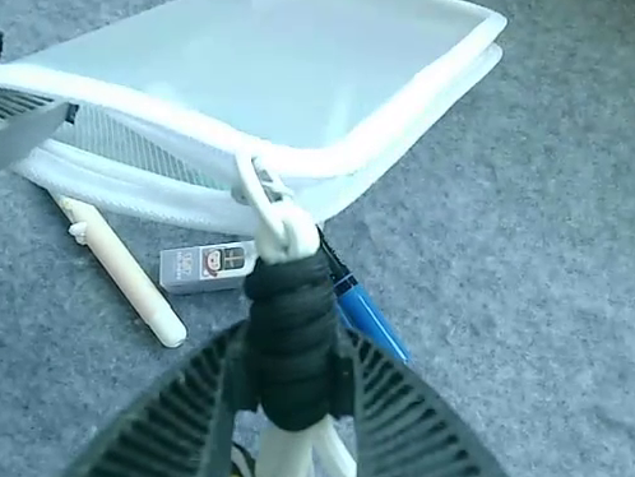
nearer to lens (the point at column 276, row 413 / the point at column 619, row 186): the point at column 276, row 413
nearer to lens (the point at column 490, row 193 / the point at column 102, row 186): the point at column 102, row 186
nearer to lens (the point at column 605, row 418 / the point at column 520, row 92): the point at column 605, row 418
